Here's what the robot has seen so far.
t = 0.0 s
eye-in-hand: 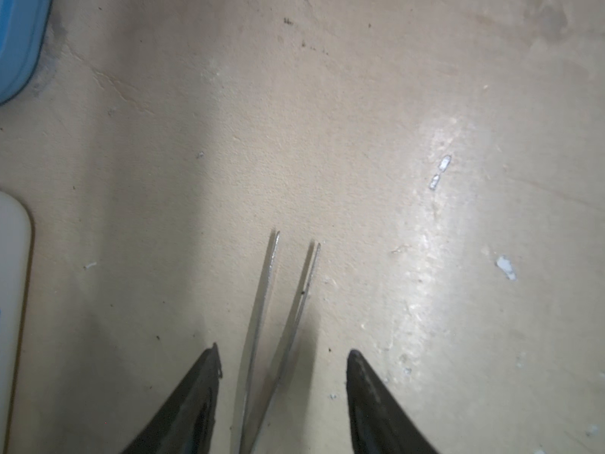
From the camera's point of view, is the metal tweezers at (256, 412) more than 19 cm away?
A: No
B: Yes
A
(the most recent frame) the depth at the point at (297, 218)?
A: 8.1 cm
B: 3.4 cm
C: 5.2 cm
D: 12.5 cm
D
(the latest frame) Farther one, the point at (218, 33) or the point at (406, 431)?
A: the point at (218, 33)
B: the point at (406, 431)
A
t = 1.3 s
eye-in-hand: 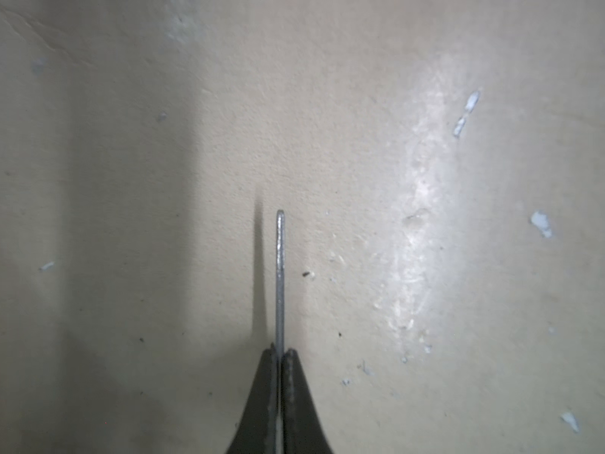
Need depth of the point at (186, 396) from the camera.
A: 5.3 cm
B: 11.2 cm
B
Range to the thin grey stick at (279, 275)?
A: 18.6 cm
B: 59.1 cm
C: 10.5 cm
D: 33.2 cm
C
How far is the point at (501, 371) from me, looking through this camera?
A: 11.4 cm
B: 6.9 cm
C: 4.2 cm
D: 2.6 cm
A
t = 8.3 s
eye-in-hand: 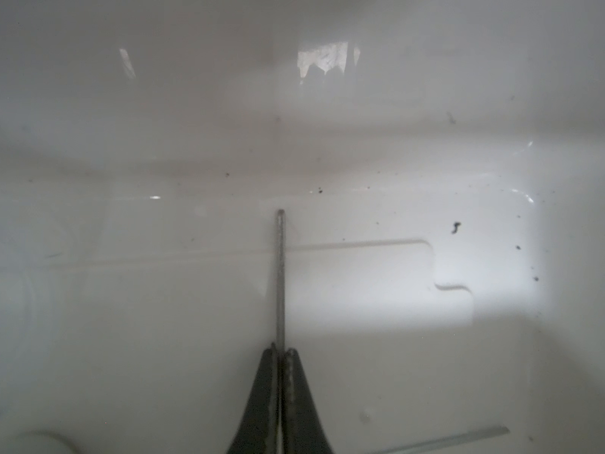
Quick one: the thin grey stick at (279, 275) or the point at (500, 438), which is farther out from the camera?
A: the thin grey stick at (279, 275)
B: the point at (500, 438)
B
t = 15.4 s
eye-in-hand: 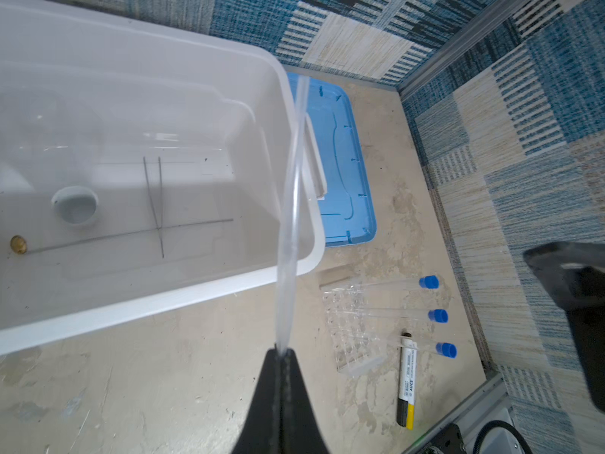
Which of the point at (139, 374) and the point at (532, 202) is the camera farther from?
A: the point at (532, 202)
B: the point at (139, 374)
A
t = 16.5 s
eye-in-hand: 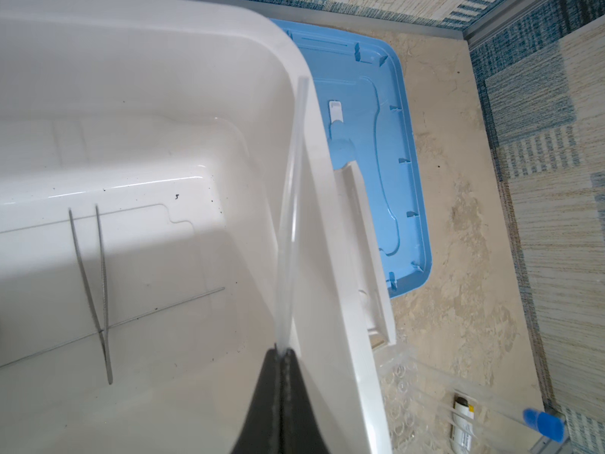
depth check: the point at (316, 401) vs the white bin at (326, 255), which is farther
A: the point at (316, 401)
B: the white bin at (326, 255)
B
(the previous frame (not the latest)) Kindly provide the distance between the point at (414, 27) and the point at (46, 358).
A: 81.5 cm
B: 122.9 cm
A
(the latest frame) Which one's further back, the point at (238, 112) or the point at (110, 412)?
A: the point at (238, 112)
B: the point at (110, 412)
B
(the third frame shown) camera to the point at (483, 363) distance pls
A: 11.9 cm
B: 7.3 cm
A
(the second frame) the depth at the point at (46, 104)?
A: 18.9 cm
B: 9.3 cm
B
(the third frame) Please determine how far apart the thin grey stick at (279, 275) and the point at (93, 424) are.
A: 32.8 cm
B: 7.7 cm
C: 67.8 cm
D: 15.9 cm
B
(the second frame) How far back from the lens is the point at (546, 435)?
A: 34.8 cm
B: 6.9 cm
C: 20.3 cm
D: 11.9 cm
D
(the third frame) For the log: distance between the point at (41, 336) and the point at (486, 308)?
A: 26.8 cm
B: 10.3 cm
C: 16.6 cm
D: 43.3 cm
C
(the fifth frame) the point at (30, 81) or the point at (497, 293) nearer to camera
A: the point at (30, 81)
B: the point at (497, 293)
A
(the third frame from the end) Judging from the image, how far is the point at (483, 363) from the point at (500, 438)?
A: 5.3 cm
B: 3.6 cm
B
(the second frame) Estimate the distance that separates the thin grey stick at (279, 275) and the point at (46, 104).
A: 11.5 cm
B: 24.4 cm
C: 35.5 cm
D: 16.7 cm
A
